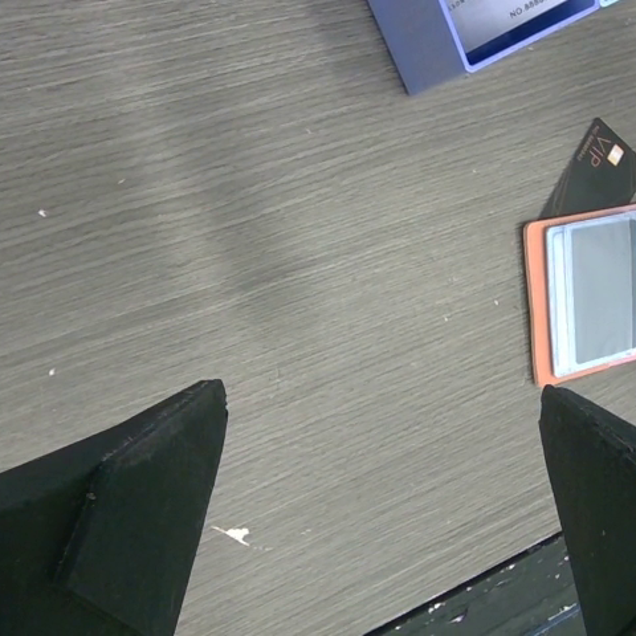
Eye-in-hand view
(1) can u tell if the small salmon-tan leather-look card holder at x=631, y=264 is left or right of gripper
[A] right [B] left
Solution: A
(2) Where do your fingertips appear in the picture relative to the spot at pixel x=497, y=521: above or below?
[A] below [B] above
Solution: B
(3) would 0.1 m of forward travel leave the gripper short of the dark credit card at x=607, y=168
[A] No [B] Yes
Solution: B
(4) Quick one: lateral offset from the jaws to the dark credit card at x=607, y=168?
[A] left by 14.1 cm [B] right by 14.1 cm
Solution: B
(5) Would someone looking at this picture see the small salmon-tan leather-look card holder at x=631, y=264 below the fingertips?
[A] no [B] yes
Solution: A
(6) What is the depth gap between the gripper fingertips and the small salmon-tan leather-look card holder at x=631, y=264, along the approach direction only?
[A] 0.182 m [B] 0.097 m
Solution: A
